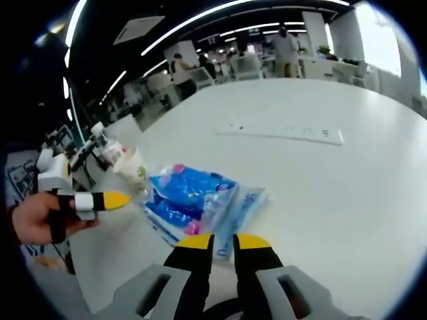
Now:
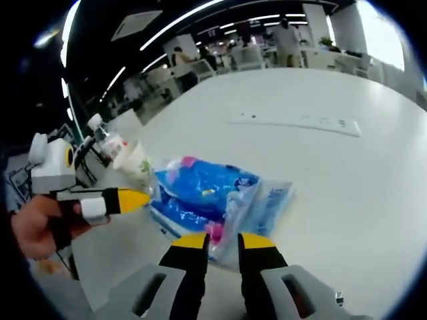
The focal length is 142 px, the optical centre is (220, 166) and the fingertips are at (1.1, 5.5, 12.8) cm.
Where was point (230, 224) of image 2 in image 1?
[207, 222]
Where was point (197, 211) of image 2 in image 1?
[182, 210]
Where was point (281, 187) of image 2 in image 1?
[255, 192]
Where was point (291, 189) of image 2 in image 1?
[263, 194]
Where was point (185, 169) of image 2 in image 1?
[176, 175]
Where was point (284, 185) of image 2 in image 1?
[258, 190]
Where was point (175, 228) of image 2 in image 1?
[165, 225]
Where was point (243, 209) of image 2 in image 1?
[219, 209]
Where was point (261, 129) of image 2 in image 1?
[247, 139]
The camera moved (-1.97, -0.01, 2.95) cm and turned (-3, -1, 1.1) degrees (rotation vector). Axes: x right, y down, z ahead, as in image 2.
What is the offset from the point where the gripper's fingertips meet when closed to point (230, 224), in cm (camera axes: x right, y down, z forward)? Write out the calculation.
Match in image 1: (207, 222)
Lens distortion: too large to triangulate
Depth: about 13.2 cm
Right of the camera: about 1.0 cm
Down from the camera: about 5.8 cm
Offset = (right, down, depth) - fingertips = (1.0, 5.8, 13.2) - (1.1, 5.5, 12.8) = (-0.1, 0.3, 0.4) cm
Between the fingers? yes
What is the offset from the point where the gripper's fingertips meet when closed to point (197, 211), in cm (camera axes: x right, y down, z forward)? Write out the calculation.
Match in image 1: (182, 210)
Lens distortion: too large to triangulate
Depth: about 15.7 cm
Right of the camera: about -2.7 cm
Down from the camera: about 5.2 cm
Offset = (right, down, depth) - fingertips = (-2.7, 5.2, 15.7) - (1.1, 5.5, 12.8) = (-3.8, -0.3, 2.9) cm
Between the fingers? no
